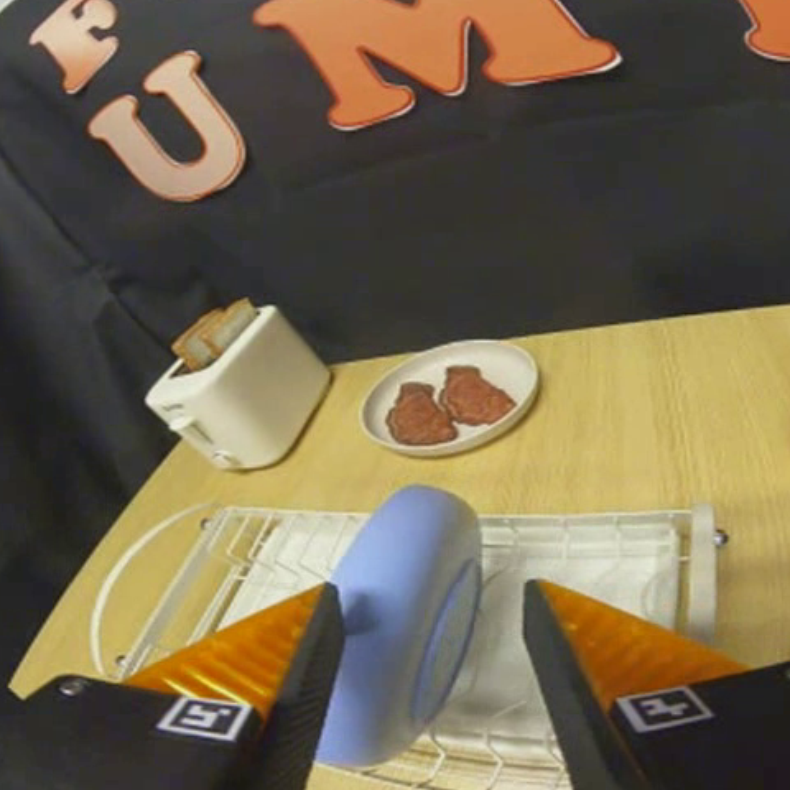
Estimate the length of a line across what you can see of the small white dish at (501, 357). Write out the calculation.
Real span ≈ 19.5 cm
Opposite edges: (362, 428), (537, 370)
Span in the image = √((537 - 362)² + (428 - 370)²) = 184 px
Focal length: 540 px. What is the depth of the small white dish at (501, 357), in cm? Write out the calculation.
Distance = focal length × real span / span in the image = 540 × 19.5 / 184 = 57.2 cm
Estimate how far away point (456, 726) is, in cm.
28.6
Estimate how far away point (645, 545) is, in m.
0.32
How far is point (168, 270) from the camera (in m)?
0.76
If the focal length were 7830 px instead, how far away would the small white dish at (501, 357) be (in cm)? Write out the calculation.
Distance = focal length × real span / span in the image = 7830 × 19.5 / 184 = 829.8 cm
